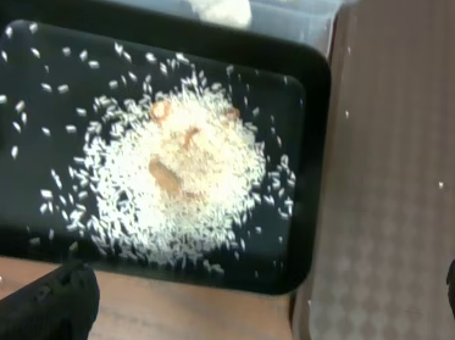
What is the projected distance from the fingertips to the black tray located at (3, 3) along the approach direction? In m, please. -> 0.239m.
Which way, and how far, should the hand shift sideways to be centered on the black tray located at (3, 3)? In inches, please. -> Left: 7.9in.
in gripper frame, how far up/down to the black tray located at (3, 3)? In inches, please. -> Up: 1.4in.
